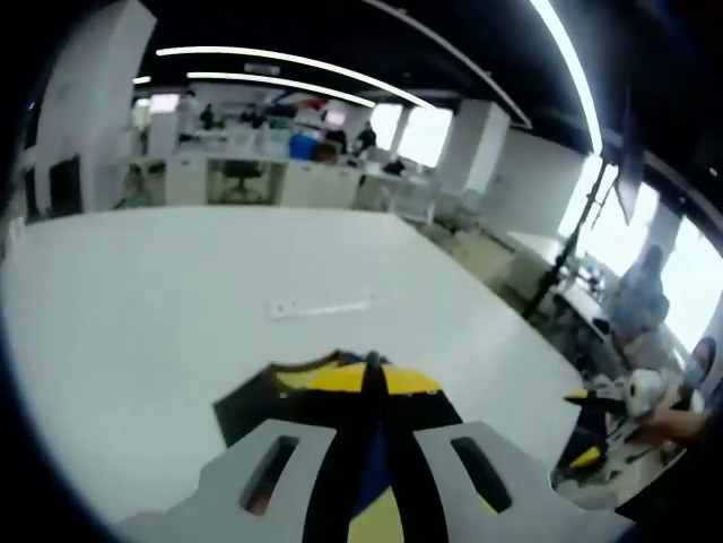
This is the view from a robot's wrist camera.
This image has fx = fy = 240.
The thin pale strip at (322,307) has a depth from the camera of 50.9 centimeters.
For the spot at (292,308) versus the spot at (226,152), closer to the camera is the spot at (292,308).
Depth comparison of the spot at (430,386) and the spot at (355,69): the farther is the spot at (355,69).
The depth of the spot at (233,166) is 246.2 centimeters.
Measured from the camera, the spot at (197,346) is 31.1 centimeters away.
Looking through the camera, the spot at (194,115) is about 220.0 centimeters away.
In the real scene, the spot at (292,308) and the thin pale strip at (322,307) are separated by 6.8 centimeters, point to point.
